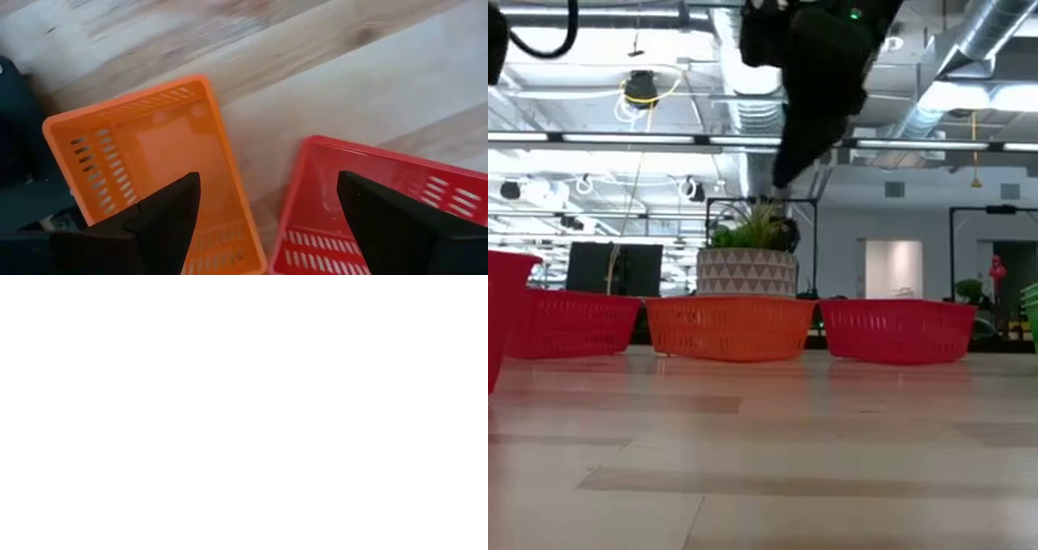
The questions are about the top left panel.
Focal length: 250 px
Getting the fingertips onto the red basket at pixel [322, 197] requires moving 6.5cm right, 8.1cm down and 11.4cm forward.
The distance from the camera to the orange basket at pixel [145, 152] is 22.7cm.
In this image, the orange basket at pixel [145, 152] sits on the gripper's left.
